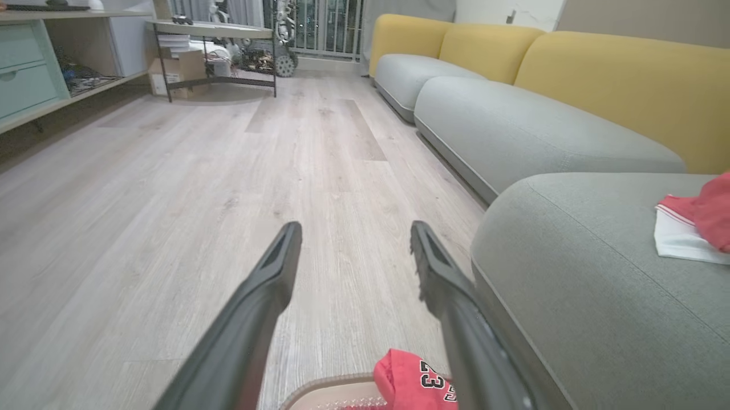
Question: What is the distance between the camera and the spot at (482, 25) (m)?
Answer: Roughly 2.082 meters from the viewpoint.

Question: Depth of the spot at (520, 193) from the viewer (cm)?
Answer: The depth is 55.9 centimeters.

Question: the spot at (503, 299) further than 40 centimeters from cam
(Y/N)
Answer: Y

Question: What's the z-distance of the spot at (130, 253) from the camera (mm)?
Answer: Around 715 millimeters.

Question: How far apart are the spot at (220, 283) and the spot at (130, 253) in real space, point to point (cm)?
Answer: I'd say 27.8 centimeters.

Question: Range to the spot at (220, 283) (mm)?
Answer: The depth is 669 millimeters.

